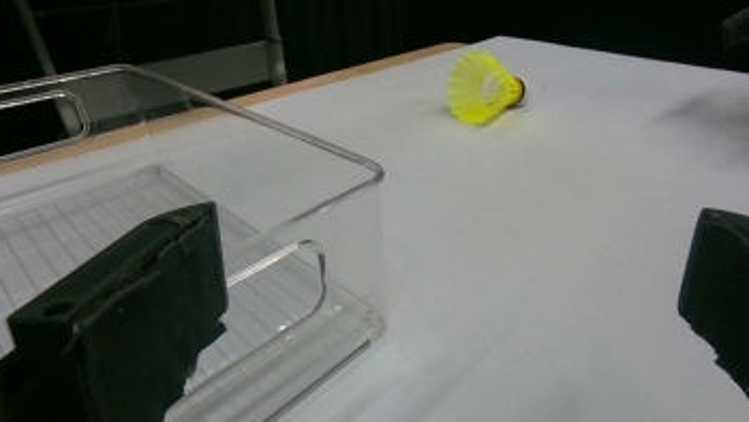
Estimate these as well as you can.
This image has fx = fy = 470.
[request] How wide is the yellow shuttlecock from the gripper's point of view? Measure in cm.
[reply] 6.3 centimetres
